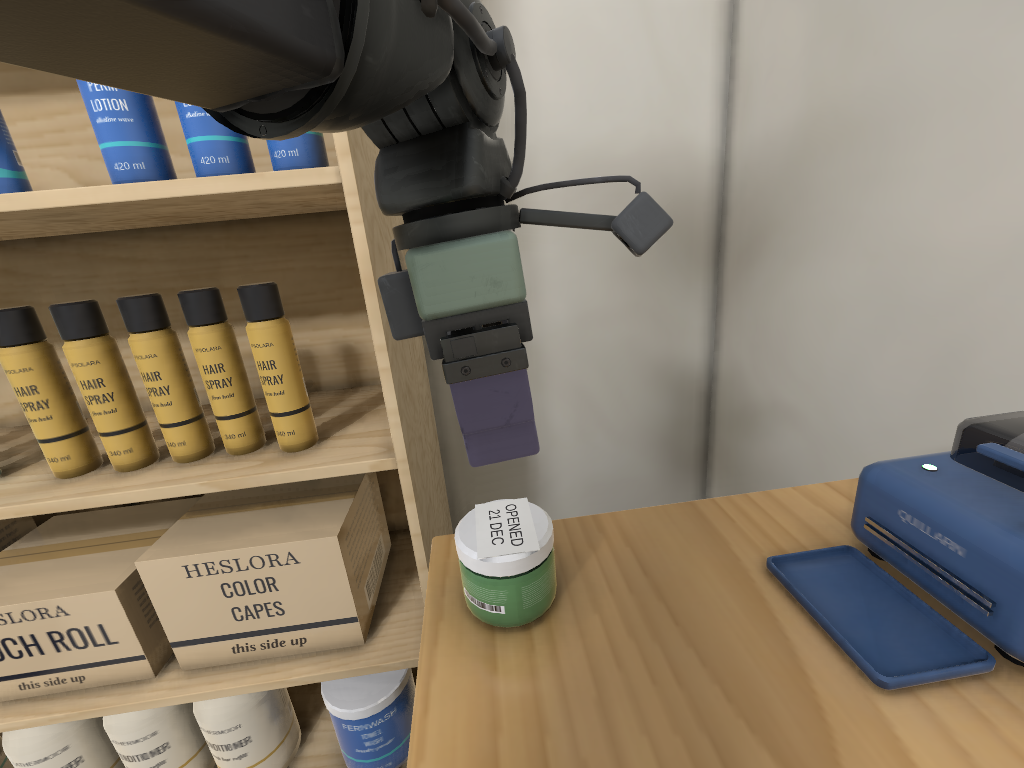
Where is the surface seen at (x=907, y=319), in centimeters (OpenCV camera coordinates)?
(49.6, -8.1, 55.7)

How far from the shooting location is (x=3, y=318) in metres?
0.562

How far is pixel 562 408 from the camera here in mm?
1032

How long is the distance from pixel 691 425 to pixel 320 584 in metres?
0.858

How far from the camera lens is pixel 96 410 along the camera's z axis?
23.64 inches

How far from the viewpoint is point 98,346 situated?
586 mm

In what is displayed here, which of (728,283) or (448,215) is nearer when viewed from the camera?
(448,215)

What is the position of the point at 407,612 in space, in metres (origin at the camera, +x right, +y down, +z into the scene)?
(-0.190, 0.415, 0.807)

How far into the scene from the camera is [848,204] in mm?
622

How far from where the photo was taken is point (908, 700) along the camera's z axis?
0.235m

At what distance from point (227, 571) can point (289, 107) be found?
0.750m

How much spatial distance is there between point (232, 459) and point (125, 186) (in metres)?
0.363

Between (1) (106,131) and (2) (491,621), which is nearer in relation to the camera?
(2) (491,621)

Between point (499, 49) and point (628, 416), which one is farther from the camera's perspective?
point (628, 416)

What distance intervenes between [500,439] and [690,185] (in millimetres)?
883

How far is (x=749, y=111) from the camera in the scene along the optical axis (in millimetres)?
806

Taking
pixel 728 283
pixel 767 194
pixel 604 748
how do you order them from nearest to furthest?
pixel 604 748 < pixel 767 194 < pixel 728 283

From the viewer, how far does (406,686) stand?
0.899 metres

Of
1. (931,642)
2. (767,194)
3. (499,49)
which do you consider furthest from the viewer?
(767,194)

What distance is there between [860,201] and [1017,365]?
0.279m

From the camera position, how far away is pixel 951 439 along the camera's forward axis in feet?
1.709

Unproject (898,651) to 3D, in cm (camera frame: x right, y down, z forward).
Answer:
(22.4, 15.5, 25.8)

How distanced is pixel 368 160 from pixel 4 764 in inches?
56.32
